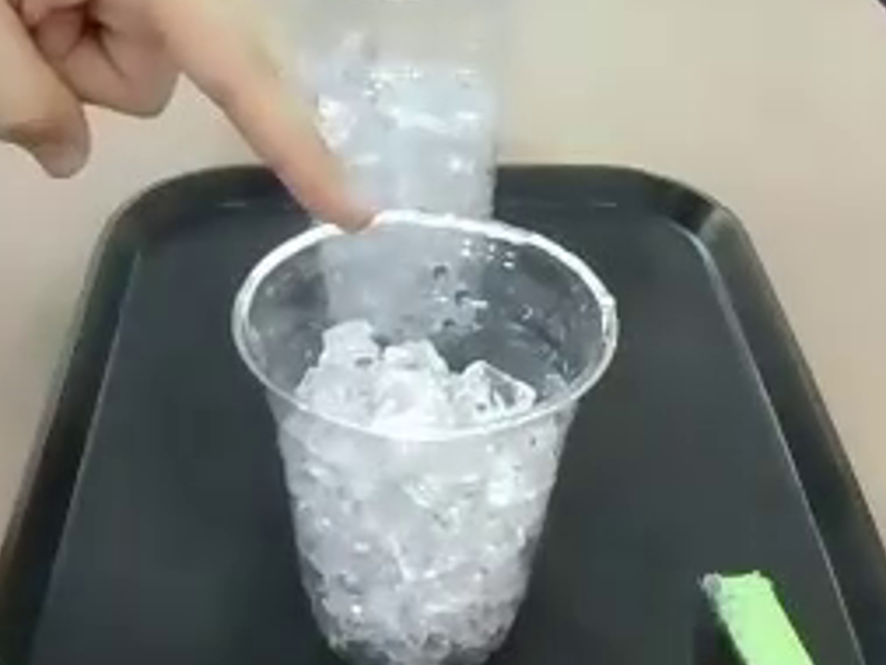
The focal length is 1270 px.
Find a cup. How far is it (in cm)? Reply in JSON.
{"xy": [390, 453], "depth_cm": 28.1}
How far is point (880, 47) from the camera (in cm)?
69.2
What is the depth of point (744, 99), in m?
0.627
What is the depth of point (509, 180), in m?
0.547
